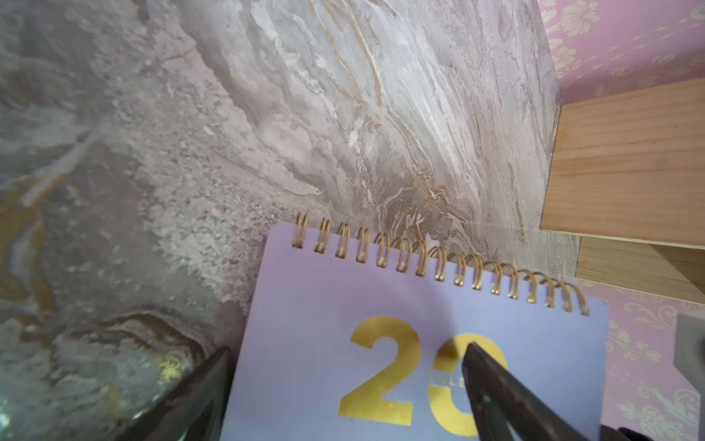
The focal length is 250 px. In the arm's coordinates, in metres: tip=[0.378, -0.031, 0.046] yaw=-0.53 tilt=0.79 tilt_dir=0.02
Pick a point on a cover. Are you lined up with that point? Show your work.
Cover: pixel (381, 306)
Where the gripper would land if lowered straight down: (350, 356)
Gap right in the image ≈ 0.013 m
Gap up in the image ≈ 0.017 m
Image right, in the arm's axes = (cos(yaw), sin(yaw)) = (cos(-0.53), sin(-0.53)) = (0.863, -0.506)
Image up, in the arm's axes = (-sin(yaw), cos(yaw)) = (0.506, 0.863)
Move = gap right × image right + gap up × image up = 0.013 × (0.863, -0.506) + 0.017 × (0.506, 0.863) = (0.020, 0.008) m
Goal = tip + move = (0.378, -0.031) + (0.020, 0.008) = (0.398, -0.023) m
Distance to move = √(0.020² + 0.008²) = 0.022 m
Lined up (within 0.02 m)? 0.022 ≥ 0.02, so no
